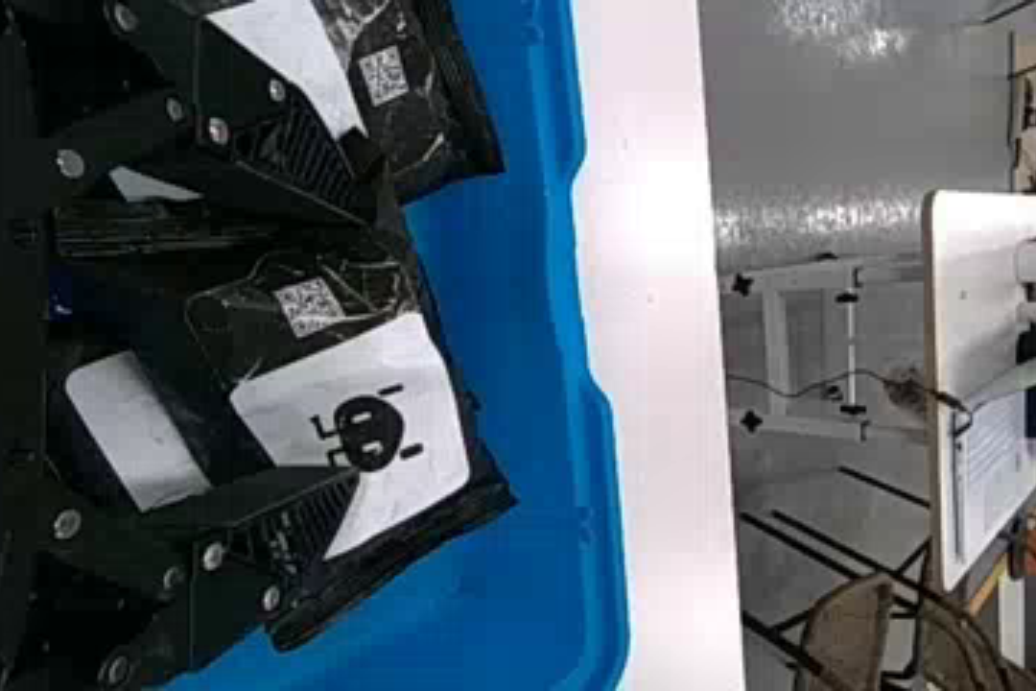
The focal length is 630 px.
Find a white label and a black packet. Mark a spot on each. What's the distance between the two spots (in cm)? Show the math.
White label: pixel (358, 407), depth ~ 17.0 cm
Black packet: pixel (395, 35), depth ~ 18.8 cm
Offset across the image ~ 11.1 cm
Depth offset = 18.8 - 17.0 = 1.8 cm
Total distance = sqrt(offset across the image**2 + depth offset**2) = sqrt(11.1**2 + 1.8**2) = 11.2 cm
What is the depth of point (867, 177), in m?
2.386
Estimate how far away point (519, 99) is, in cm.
22.0
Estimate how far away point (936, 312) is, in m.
0.883
